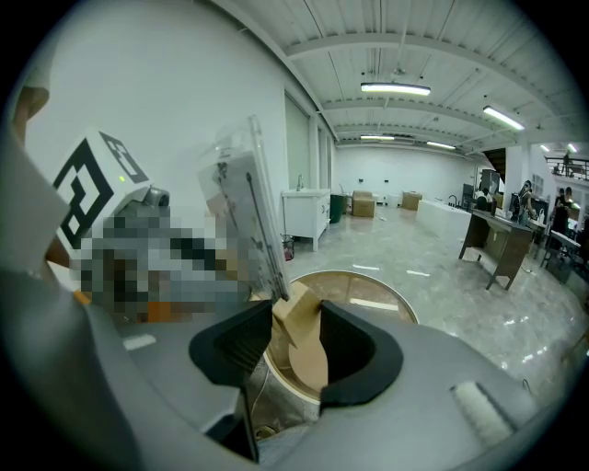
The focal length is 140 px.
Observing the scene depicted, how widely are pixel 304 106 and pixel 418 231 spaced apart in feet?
10.429

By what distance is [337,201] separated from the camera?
2.445 meters

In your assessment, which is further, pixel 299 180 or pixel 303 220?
pixel 299 180

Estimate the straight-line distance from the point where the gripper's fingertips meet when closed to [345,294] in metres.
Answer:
0.689

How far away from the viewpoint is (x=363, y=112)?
8.227ft

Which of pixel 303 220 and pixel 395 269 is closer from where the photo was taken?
pixel 395 269

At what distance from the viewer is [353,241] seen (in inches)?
76.15

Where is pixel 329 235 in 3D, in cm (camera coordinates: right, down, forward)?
(51.1, 2.5, 217.7)

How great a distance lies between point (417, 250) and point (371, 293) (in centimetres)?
158.1

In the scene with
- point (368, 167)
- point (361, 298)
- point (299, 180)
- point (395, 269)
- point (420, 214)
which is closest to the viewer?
point (361, 298)

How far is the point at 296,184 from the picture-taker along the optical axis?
2400 mm

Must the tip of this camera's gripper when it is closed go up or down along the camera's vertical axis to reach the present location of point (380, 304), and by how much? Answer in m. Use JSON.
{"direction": "down", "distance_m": 0.260}

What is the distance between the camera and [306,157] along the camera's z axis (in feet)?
8.808

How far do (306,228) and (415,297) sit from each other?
1319 millimetres

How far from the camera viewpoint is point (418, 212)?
103.33 inches

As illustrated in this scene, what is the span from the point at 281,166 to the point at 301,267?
118.4 centimetres

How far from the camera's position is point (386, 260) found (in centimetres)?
140.3

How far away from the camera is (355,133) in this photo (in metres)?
3.793

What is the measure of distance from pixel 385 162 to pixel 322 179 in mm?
2640

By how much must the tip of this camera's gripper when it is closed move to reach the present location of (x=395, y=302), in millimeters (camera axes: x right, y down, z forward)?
(411, 226, 361)

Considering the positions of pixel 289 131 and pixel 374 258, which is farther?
pixel 289 131

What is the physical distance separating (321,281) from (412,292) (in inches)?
35.92

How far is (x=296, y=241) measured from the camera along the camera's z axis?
2.022 meters

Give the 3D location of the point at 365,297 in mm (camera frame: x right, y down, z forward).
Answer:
(333, 307, 598)

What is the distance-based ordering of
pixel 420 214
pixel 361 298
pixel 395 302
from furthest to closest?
1. pixel 420 214
2. pixel 361 298
3. pixel 395 302

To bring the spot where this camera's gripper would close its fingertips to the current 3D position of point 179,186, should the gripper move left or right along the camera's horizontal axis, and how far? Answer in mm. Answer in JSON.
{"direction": "left", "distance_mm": 635}

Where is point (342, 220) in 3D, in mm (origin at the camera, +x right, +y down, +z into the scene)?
(1003, -309, 2942)
